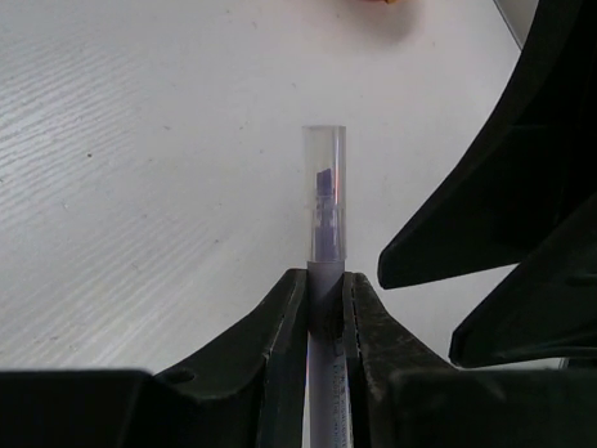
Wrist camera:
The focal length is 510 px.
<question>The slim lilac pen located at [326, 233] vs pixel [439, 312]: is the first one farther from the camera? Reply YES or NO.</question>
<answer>NO</answer>
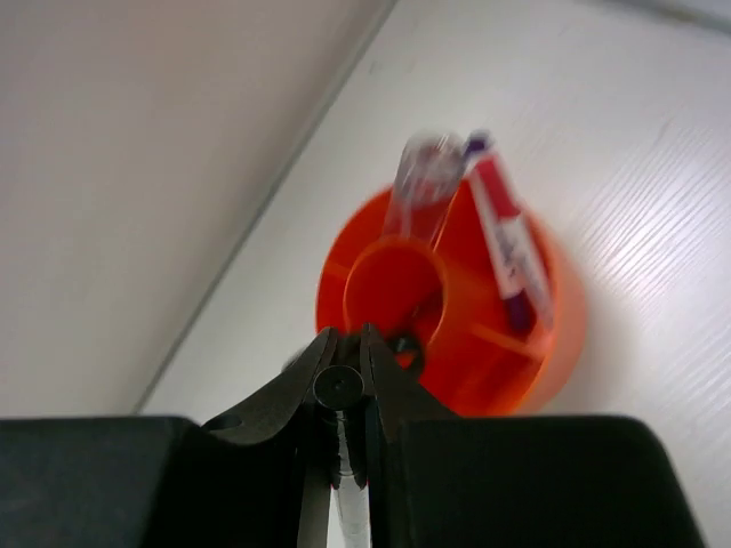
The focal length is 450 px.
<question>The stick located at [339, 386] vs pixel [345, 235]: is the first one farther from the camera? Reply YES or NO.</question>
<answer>NO</answer>
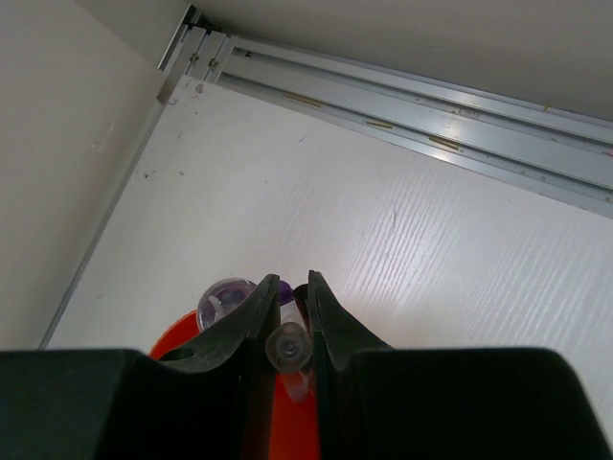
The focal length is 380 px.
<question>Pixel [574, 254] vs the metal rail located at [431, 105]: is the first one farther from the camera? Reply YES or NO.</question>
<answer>NO</answer>
